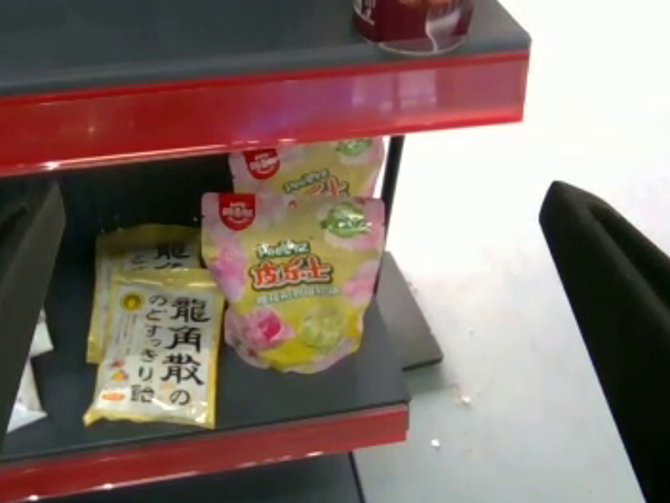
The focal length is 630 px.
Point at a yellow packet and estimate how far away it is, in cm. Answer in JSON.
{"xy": [158, 366], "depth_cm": 68.0}
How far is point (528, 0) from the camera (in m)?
2.166
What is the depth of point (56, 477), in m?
0.645
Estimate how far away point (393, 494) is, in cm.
112.4
